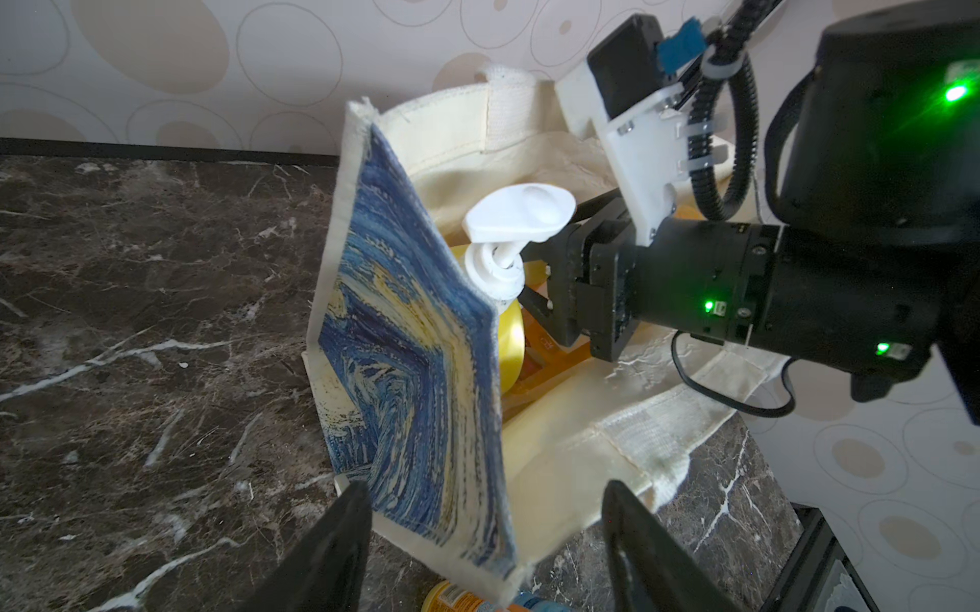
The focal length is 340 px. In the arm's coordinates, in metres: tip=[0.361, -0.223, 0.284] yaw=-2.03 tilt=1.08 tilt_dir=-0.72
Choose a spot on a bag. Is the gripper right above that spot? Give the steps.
Bag: pixel (485, 491)
Where the gripper would land: (476, 500)
Offset right in the image ≈ 0.002 m
Offset up in the image ≈ 0.002 m
Image right, in the arm's axes = (cos(yaw), sin(yaw)) = (cos(-2.03), sin(-2.03)) = (-0.443, -0.896)
Image up, in the arm's axes = (-sin(yaw), cos(yaw)) = (0.896, -0.443)
Move = offset right * image right + offset up * image up = 0.002 * (-0.443, -0.896) + 0.002 * (0.896, -0.443) = (0.001, -0.003) m
New position = tip + move = (0.361, -0.223) + (0.001, -0.003) = (0.362, -0.226) m
Length of the move = sqrt(0.001^2 + (-0.003)^2) = 0.003 m
Lined up (within 0.02 m)? 0.003 < 0.02, so yes
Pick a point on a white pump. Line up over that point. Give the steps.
White pump: pixel (522, 213)
Where the gripper would land: (476, 500)
Offset right in the image ≈ 0.008 m
Offset up in the image ≈ 0.090 m
Image right, in the arm's axes = (cos(yaw), sin(yaw)) = (cos(-2.03), sin(-2.03)) = (-0.443, -0.896)
Image up, in the arm's axes = (-sin(yaw), cos(yaw)) = (0.896, -0.443)
Move = offset right * image right + offset up * image up = 0.008 * (-0.443, -0.896) + 0.090 * (0.896, -0.443) = (0.077, -0.047) m
New position = tip + move = (0.361, -0.223) + (0.077, -0.047) = (0.438, -0.270) m
Length of the move = sqrt(0.077^2 + (-0.047)^2) = 0.090 m
Lined up before the move (within 0.02 m)? 0.090 >= 0.02, so no
